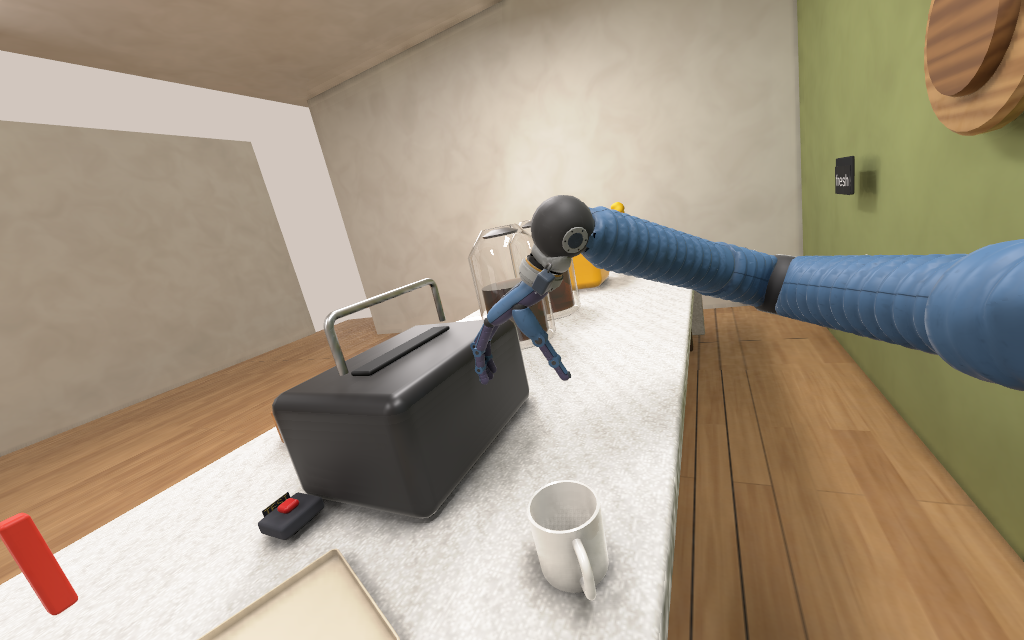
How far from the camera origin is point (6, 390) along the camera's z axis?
400.9 cm

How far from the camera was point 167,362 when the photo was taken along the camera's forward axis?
5198mm

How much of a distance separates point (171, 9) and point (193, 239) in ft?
11.348

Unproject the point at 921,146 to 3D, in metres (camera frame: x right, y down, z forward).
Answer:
(1.517, -0.643, 1.451)

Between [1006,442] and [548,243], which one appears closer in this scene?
[548,243]

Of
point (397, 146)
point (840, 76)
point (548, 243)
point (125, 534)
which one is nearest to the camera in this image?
point (548, 243)

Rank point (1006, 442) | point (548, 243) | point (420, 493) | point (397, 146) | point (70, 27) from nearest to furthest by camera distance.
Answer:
1. point (548, 243)
2. point (420, 493)
3. point (1006, 442)
4. point (70, 27)
5. point (397, 146)

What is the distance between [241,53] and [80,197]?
2.833 meters

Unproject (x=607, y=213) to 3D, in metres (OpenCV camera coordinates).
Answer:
(0.131, -0.146, 0.538)

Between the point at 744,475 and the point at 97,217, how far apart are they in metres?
6.953

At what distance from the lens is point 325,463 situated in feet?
2.218

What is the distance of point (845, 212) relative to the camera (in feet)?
7.530

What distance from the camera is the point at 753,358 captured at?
2.649m

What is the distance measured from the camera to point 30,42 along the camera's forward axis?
3003 mm

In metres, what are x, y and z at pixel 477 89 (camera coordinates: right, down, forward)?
(-0.366, -2.445, 4.154)

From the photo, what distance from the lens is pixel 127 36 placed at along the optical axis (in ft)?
10.393

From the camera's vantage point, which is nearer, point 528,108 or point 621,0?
point 621,0

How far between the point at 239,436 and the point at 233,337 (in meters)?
3.474

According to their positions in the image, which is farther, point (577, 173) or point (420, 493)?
point (577, 173)

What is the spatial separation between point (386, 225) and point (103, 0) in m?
2.911

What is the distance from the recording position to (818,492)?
1.485m

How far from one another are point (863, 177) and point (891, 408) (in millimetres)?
1156

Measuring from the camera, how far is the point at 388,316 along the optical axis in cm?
570.4
